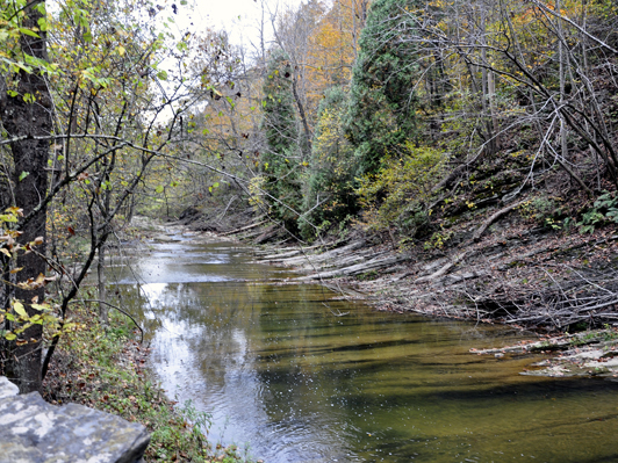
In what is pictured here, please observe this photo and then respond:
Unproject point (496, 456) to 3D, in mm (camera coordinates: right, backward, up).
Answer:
(2045, -4221, -2454)

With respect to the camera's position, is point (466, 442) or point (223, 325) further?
point (223, 325)

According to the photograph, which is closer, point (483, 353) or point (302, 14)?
point (483, 353)

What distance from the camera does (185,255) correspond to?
22219 millimetres

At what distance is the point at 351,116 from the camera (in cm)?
1703

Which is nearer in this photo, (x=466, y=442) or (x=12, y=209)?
(x=12, y=209)

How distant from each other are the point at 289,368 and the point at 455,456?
11.5 ft

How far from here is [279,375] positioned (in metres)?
6.91

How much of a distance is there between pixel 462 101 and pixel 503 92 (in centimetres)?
138

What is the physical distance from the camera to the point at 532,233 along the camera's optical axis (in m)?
10.6

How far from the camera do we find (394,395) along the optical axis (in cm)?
589

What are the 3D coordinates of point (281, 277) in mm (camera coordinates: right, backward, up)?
(-1092, -15947, -1879)

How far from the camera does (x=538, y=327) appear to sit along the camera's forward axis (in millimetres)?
8116

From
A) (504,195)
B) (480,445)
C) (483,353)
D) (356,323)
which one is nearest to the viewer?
(480,445)

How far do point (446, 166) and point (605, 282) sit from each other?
285 inches

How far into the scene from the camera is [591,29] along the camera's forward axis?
10.8m

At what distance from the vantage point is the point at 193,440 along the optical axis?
15.6ft

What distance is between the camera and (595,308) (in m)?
7.32

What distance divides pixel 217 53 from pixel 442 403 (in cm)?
537

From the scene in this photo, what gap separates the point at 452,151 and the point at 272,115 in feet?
24.5

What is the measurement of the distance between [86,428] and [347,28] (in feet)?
100

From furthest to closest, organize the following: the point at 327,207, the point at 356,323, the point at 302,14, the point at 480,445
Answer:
1. the point at 302,14
2. the point at 327,207
3. the point at 356,323
4. the point at 480,445

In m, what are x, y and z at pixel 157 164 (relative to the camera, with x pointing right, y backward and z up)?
(-2.40, -6.32, 1.07)
